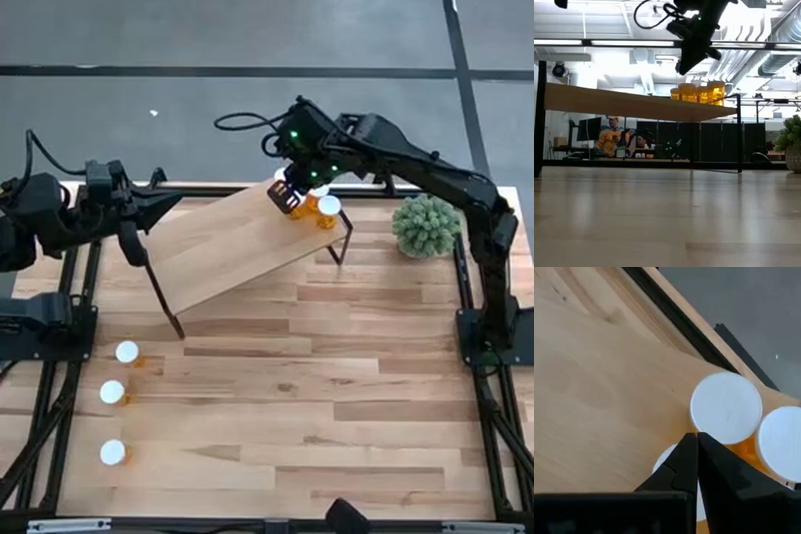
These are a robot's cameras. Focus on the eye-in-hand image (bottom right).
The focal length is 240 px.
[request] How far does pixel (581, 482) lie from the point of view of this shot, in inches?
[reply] about 7.8 inches
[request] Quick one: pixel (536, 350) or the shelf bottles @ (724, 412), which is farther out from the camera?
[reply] pixel (536, 350)
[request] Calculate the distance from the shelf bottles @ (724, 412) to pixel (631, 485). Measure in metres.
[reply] about 0.105 metres
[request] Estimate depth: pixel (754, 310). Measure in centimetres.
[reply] about 127.6 centimetres
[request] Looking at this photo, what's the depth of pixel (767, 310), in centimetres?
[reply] about 127.7 centimetres
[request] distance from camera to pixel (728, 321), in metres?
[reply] about 1.264 metres
